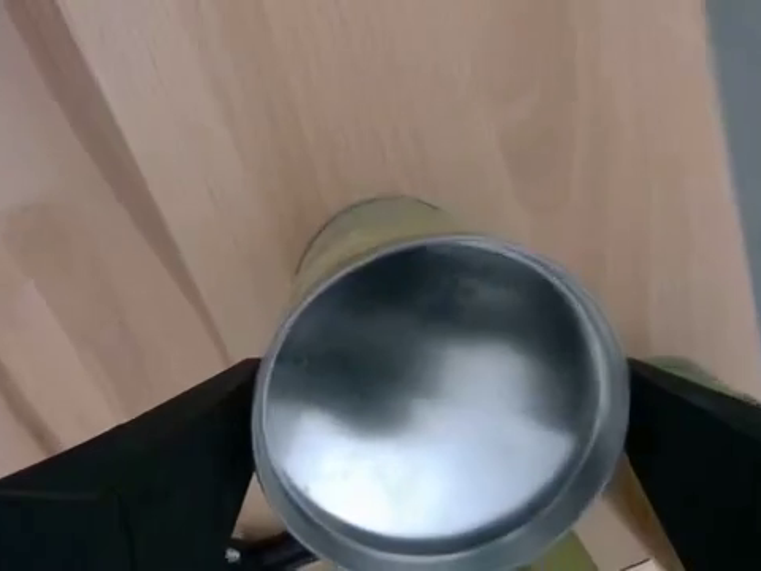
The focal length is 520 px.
In 3D, how far are the fingertips from the shiny-topped yellow-green can near (x=441, y=403)?
1.3cm.
